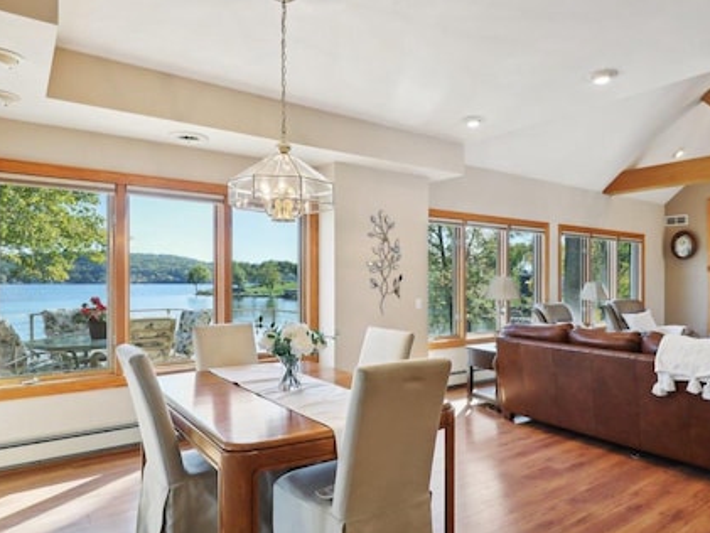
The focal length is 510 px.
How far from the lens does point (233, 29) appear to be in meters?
3.11

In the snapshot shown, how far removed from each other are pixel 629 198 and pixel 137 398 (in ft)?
28.7

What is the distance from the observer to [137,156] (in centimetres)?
424

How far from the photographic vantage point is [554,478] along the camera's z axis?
3329 millimetres

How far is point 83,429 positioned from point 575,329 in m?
3.95

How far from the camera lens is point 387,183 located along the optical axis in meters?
5.24

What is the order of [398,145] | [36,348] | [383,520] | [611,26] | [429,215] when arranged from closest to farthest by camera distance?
[383,520] → [611,26] → [36,348] → [398,145] → [429,215]

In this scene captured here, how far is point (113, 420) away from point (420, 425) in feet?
10.0

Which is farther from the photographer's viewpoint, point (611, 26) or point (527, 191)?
point (527, 191)

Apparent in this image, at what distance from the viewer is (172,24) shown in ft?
10.0

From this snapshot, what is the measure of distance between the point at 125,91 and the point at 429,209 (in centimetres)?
350

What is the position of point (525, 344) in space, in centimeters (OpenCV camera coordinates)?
(154, 71, 449)

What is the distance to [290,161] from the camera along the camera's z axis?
2.77 m

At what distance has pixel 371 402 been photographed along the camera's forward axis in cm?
176

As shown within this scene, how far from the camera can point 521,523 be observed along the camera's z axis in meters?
2.72

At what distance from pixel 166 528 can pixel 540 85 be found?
3.72m

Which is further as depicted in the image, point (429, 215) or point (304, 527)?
point (429, 215)

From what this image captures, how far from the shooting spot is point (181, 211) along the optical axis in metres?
4.48

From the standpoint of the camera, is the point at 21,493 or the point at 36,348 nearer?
the point at 21,493

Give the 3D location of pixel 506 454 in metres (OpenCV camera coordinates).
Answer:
(1.17, 1.44, 3.78)

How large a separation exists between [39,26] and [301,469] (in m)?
2.32

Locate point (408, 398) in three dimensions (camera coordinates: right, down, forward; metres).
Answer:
(0.20, 0.49, 1.85)

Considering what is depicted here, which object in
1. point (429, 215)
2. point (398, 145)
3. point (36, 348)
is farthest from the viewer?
point (429, 215)
